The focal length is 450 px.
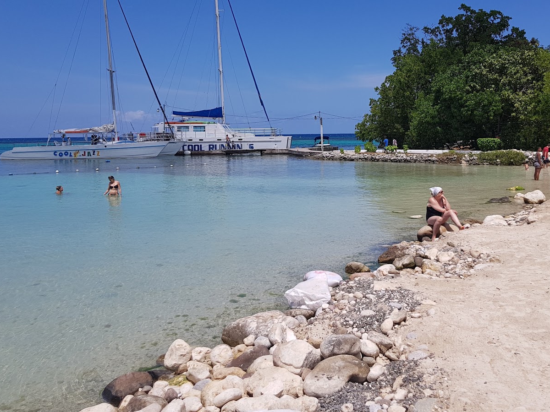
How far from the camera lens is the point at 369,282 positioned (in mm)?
6839

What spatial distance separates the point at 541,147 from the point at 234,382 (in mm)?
38124

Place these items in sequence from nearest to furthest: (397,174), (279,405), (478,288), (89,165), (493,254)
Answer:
(279,405) → (478,288) → (493,254) → (397,174) → (89,165)

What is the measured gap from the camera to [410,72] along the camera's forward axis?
145 feet

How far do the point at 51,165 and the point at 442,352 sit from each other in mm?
46163

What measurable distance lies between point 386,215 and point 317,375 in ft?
35.3

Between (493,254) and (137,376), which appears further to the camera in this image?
(493,254)

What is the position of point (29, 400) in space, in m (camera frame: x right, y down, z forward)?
(-2.61, 2.09, 5.03)

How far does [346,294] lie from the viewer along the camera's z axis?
21.1 ft

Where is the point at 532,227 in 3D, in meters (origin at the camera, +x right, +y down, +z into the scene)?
(5.79, 0.48, 9.66)

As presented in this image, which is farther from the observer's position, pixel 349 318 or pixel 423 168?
pixel 423 168

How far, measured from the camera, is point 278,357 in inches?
188

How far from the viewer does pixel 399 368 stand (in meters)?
4.22

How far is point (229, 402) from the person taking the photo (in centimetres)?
416

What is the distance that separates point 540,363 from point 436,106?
39.5 metres

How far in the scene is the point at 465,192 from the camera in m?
19.2

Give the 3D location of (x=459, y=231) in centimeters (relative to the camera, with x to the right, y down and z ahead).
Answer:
(428, 59, 1008)

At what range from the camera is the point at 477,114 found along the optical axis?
36.5m

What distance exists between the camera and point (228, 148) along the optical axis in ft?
178

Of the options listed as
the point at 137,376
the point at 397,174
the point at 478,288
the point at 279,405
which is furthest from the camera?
the point at 397,174

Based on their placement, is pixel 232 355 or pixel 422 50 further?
pixel 422 50

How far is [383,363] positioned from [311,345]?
87 cm

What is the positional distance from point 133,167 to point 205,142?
15.5 m
